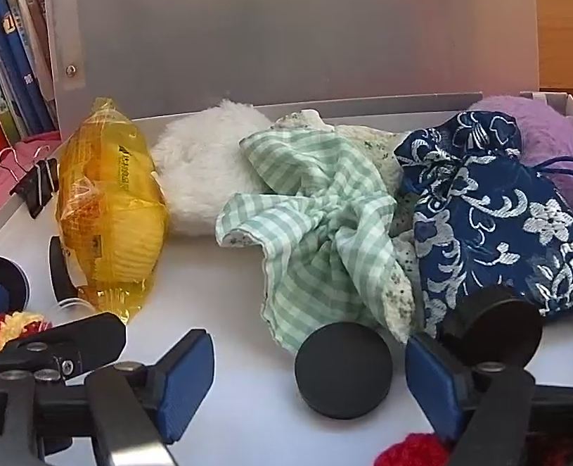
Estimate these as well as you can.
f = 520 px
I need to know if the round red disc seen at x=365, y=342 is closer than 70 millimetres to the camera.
not in frame
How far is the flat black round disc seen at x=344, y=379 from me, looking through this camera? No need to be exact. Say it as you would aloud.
one hundred seventy millimetres
